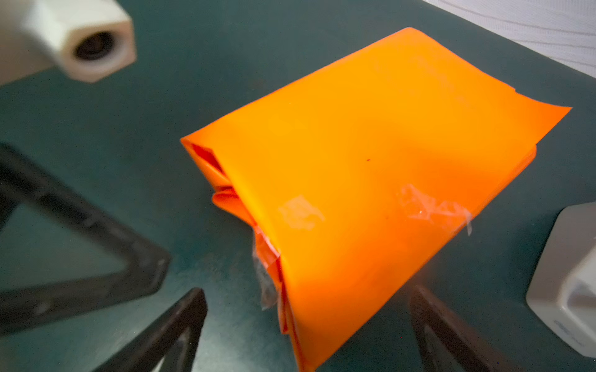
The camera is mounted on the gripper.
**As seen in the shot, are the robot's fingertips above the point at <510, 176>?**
no

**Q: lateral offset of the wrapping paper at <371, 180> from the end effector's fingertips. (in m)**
0.044 right

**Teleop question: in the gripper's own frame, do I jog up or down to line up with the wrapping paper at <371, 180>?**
up

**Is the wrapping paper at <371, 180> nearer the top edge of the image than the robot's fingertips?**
yes

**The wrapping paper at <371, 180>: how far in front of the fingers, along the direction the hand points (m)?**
0.058

